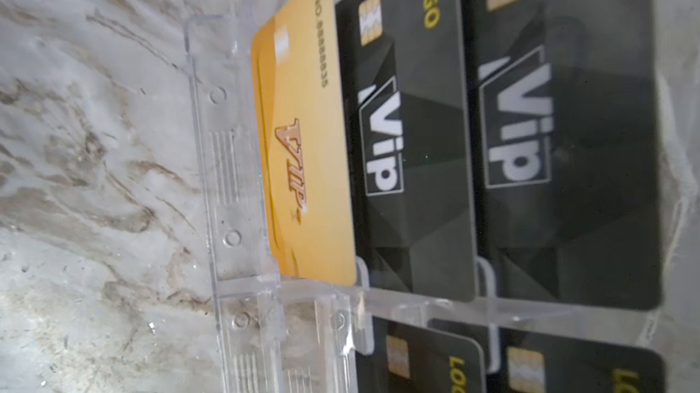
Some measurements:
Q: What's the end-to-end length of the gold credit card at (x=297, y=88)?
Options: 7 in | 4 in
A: 4 in
